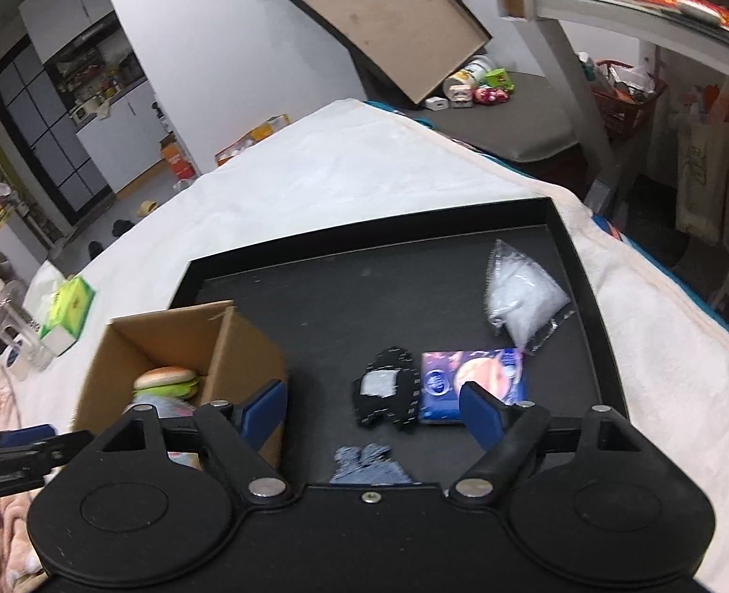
### Camera distance of the blue cloth scrap near <369, 464>? Round it. Reply in plain English.
From the viewpoint of this photo, the blue cloth scrap near <369, 464> is 0.22 m away.

### In this picture, how far from the camera is the spot at pixel <332, 314>? Round it. Reply in plain English.
Measured from the camera, the spot at pixel <332, 314> is 0.33 m away.

### the depth at the black tray near <315, 292>? Round it. Reply in plain English.
Relative to the camera, the black tray near <315, 292> sits at a depth of 0.35 m.

